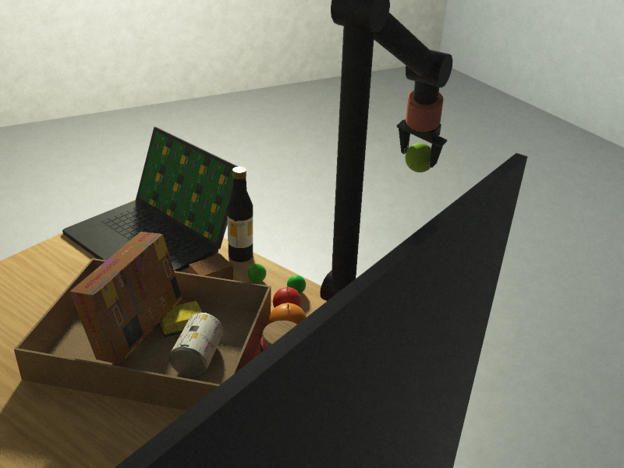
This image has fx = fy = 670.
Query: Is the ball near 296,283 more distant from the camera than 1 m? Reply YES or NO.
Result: YES
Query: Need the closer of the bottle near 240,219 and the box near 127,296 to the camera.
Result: the box
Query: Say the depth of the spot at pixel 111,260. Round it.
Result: 1.3 m
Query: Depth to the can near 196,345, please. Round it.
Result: 1.2 m
